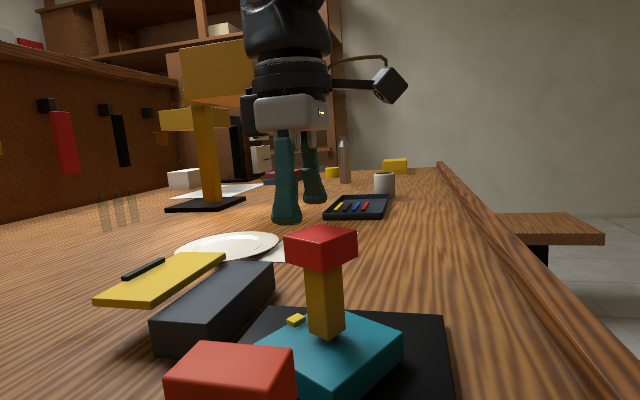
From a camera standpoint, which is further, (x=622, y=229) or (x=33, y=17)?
(x=33, y=17)

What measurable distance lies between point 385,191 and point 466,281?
2.482 feet

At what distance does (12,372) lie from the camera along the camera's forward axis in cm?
41.5

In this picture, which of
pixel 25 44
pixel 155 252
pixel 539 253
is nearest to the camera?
pixel 155 252

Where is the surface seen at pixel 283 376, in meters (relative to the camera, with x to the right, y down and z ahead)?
(-0.018, 0.087, 0.173)

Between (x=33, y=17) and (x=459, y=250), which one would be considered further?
(x=33, y=17)

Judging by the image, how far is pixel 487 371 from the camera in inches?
14.02

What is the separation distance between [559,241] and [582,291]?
2.387 ft

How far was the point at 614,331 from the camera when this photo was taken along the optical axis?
1.70 m

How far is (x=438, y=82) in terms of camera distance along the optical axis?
3.75 metres

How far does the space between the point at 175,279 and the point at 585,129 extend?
166.20 inches

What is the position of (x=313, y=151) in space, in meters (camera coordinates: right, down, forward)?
(-0.006, -0.048, 0.344)

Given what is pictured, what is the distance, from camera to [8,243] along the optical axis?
1.07 metres

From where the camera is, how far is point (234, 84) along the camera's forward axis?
3.159 ft

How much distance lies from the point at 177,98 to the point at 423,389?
247.1 centimetres

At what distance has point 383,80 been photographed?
0.29 meters

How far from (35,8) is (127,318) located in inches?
198.70

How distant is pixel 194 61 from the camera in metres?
0.98

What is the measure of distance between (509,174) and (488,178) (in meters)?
0.21

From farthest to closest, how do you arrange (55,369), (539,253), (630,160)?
(630,160), (539,253), (55,369)

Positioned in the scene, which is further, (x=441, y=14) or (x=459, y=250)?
(x=441, y=14)

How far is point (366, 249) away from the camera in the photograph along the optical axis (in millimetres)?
761

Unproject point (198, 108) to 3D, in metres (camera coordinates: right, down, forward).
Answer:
(-0.469, -0.353, 1.355)
